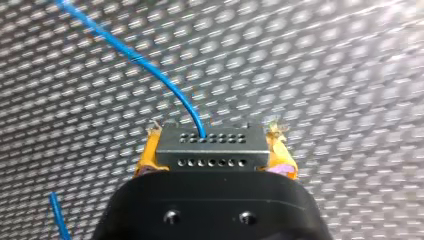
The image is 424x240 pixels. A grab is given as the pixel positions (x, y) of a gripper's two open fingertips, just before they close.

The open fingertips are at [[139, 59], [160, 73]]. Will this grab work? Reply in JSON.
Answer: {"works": false, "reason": "finger_hits_object"}

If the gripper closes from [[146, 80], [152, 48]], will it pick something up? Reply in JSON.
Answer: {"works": true}

